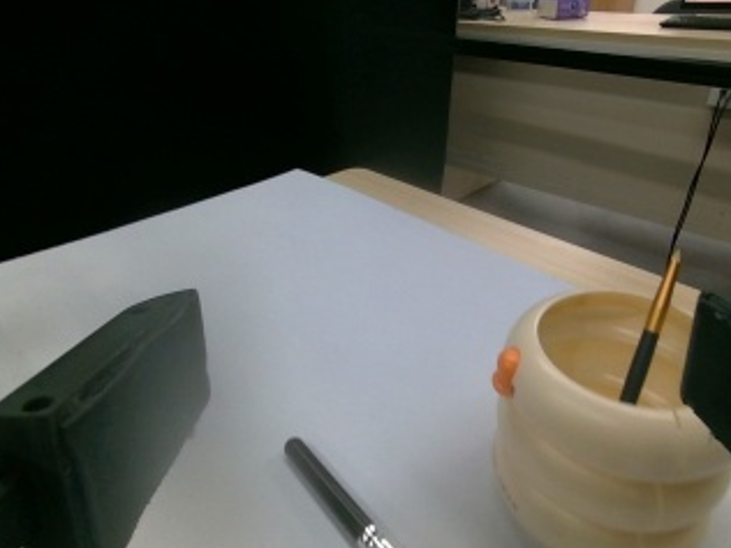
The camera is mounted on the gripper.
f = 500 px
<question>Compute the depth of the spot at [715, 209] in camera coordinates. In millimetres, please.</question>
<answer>1256 millimetres</answer>
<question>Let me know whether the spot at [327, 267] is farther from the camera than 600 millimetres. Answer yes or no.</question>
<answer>no</answer>
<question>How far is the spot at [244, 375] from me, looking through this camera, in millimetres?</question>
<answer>349 millimetres</answer>
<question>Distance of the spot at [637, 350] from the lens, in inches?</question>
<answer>9 inches</answer>
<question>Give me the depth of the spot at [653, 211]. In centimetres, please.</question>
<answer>137 centimetres</answer>
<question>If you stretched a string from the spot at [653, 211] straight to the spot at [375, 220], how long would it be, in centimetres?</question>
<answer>117 centimetres</answer>
